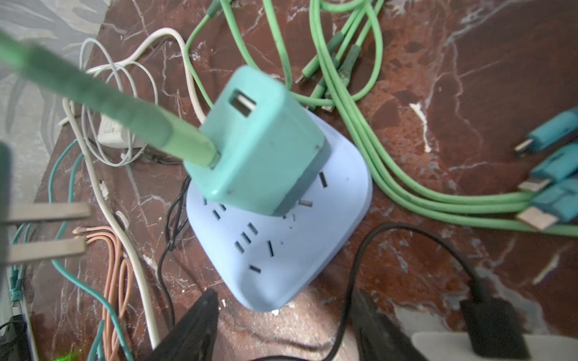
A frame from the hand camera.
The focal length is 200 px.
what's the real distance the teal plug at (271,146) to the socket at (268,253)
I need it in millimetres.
56 mm
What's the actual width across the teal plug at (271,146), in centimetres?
5.1 cm
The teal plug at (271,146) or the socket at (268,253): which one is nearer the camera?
the teal plug
